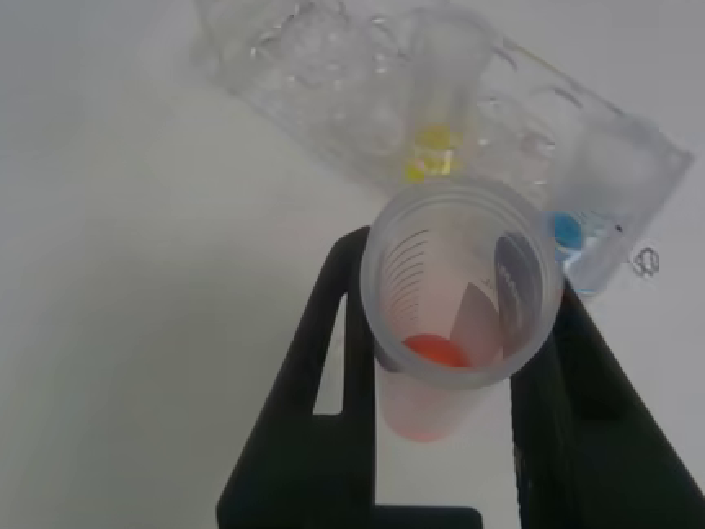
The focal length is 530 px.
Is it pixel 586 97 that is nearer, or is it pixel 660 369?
pixel 660 369

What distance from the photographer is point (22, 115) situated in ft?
1.136

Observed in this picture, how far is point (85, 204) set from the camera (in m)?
0.322

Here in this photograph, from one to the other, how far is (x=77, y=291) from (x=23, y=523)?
118 millimetres

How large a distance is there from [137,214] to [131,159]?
3.8cm

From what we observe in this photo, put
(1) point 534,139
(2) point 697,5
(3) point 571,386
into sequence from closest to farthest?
(3) point 571,386 < (1) point 534,139 < (2) point 697,5

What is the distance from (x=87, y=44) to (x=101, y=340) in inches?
7.87

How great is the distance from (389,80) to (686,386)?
0.236m

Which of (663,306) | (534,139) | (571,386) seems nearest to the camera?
(571,386)

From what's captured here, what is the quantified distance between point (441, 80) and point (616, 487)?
0.178 meters

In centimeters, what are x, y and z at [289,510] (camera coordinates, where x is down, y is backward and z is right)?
(3.1, -6.6, -0.8)

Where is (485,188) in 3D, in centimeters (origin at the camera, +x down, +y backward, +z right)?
(-1.4, -9.6, 2.5)

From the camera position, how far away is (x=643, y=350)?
0.270 metres

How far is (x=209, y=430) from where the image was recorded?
27.4cm

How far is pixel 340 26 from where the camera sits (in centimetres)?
34.8

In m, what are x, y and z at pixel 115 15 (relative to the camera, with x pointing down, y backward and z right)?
(-0.166, -0.369, -0.158)

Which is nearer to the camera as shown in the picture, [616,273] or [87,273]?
[616,273]

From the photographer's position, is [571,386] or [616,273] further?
[616,273]

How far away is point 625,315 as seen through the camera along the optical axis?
277 mm

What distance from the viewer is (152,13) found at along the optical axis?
367 millimetres

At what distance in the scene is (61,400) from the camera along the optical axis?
11.22 inches

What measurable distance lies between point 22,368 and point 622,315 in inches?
12.72

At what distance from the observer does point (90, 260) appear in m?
0.310
